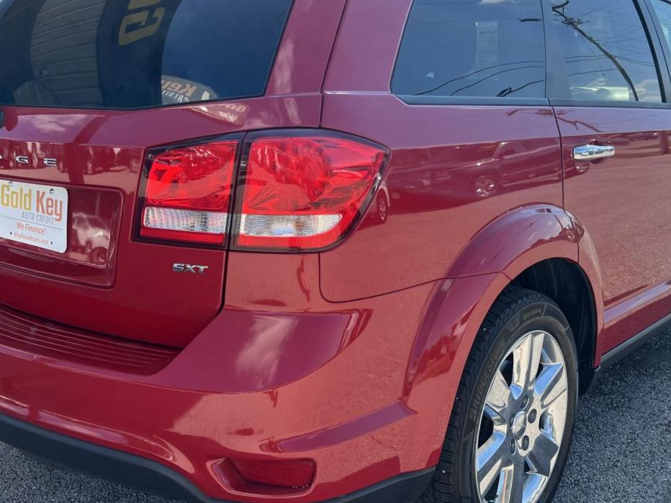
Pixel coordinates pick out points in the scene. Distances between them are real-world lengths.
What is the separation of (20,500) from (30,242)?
1095mm

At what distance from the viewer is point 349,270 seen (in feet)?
5.78

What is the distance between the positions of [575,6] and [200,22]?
1.48 metres

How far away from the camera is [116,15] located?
2067 millimetres

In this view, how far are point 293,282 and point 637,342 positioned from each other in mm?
1918

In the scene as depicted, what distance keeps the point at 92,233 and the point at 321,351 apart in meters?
0.64

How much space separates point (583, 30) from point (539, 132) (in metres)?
0.70

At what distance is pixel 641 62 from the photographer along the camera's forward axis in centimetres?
314

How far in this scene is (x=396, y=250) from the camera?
185 cm

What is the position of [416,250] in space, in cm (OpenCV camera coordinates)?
(19, 0, 190)

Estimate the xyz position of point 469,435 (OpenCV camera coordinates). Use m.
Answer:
(0.35, 0.49, 2.10)

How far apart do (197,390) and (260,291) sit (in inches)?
9.9

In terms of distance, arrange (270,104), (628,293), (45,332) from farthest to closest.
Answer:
(628,293), (45,332), (270,104)

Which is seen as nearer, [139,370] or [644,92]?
[139,370]

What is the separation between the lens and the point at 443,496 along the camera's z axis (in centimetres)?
211

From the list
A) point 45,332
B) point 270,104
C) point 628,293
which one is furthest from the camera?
point 628,293

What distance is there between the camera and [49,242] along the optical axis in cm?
205

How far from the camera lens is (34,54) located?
221cm

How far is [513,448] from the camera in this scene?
2332mm

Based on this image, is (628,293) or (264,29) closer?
(264,29)

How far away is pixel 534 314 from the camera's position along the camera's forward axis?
229cm

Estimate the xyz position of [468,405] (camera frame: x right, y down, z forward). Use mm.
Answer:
(348, 401, 2078)

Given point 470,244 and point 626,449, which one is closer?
point 470,244
